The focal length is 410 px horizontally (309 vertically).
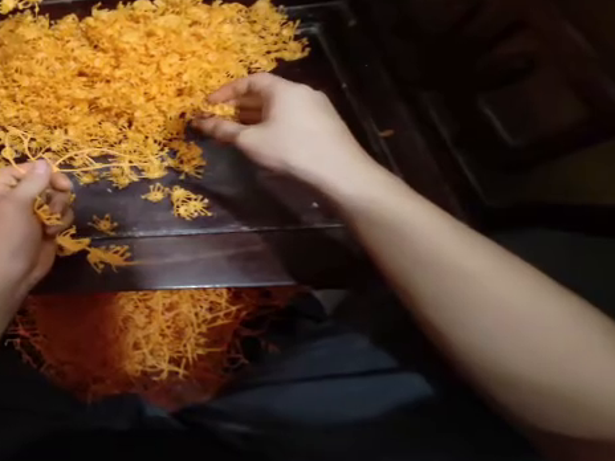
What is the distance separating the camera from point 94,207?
44.1 centimetres

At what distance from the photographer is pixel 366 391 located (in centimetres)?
42.6

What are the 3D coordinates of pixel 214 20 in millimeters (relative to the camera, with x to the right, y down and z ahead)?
(-84, -324, 494)

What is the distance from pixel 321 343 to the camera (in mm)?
441

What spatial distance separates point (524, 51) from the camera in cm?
49.6

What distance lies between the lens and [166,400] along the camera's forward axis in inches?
24.58

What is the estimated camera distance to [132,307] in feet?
1.820

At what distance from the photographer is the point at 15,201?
24.7cm

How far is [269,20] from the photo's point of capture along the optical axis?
582 mm

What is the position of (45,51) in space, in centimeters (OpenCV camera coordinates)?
(-28.3, -29.8, 43.4)

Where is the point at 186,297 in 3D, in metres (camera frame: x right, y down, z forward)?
(-0.142, 0.125, 0.595)

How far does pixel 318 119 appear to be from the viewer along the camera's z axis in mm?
332
